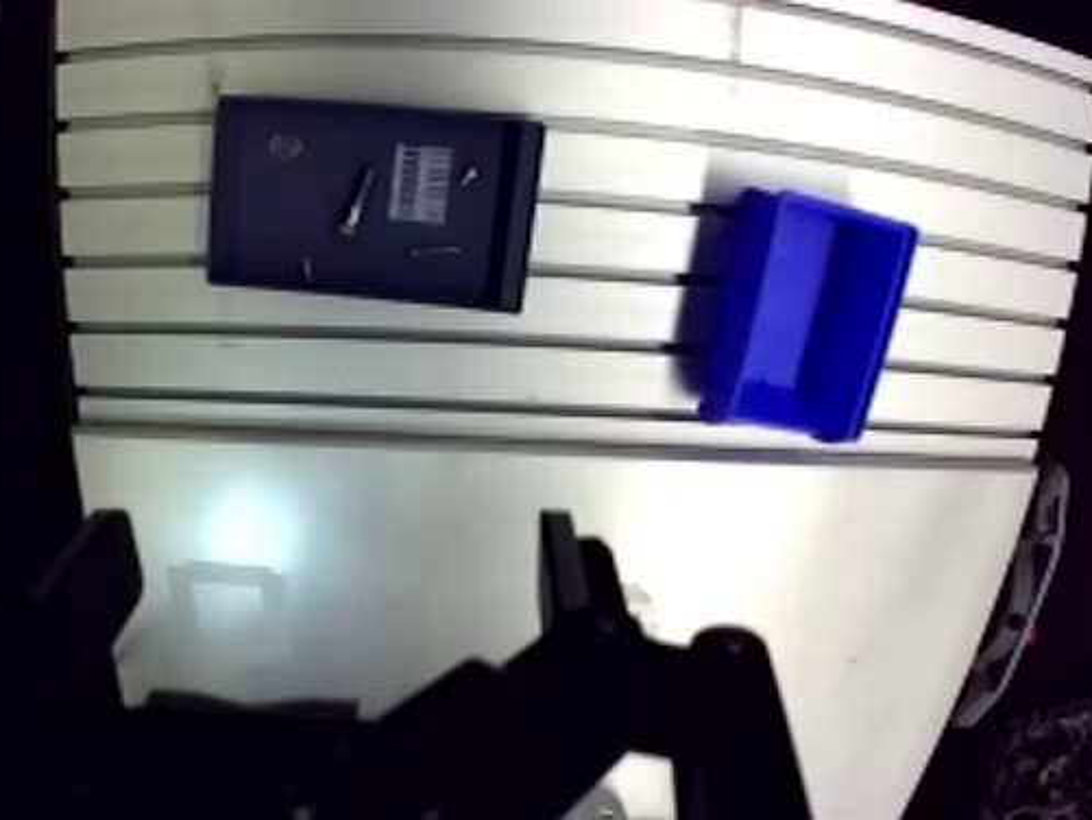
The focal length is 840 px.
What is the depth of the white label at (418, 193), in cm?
55.6
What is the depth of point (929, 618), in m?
0.662
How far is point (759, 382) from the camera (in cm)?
58.7
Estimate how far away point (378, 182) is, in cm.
52.7
